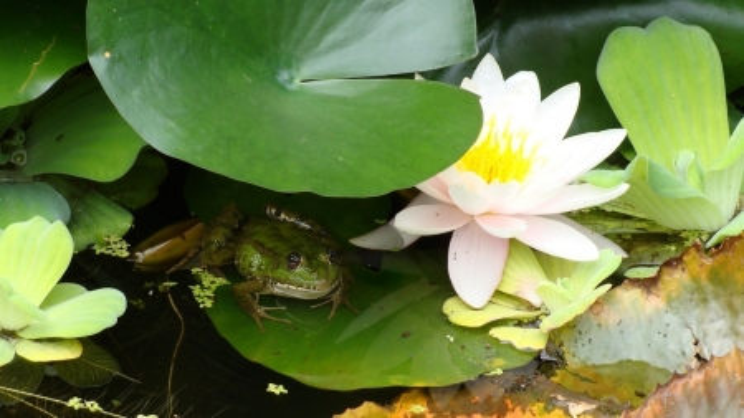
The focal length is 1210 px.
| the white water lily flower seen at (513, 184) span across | 9.6 cm |
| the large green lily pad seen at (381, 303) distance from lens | 50.8 cm |
